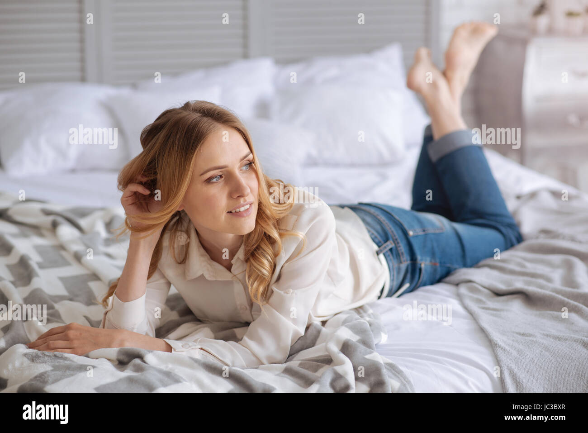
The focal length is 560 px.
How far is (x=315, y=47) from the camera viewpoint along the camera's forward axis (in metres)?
2.91

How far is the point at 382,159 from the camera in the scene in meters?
2.35

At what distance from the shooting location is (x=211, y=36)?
9.18 ft

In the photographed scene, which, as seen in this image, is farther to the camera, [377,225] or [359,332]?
[377,225]

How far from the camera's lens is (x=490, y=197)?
1.60m

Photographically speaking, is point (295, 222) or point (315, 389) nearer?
point (315, 389)

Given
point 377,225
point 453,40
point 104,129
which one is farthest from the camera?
point 104,129

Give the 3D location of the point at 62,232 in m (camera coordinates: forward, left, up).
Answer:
(1.63, 0.67, -0.05)

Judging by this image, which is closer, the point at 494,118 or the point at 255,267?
the point at 255,267

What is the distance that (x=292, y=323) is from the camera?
1057 mm

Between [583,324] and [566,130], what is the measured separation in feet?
6.46

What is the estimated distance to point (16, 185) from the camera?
2105 millimetres

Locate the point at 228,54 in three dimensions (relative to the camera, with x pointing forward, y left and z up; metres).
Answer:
(2.83, 0.33, 0.82)

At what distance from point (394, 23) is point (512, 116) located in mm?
792

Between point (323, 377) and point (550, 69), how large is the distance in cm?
243

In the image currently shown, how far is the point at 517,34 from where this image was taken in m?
2.89

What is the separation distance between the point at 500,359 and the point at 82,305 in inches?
35.6

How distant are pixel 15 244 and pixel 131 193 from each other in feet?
2.29

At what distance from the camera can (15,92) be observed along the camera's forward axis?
2.45 metres

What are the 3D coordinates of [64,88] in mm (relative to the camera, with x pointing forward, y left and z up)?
(2400, 986, 547)

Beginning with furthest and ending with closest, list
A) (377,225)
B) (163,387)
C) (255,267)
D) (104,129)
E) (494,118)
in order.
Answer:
(494,118) > (104,129) > (377,225) > (255,267) > (163,387)

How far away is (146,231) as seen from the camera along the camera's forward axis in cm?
105

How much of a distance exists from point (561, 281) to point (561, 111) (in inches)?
69.7
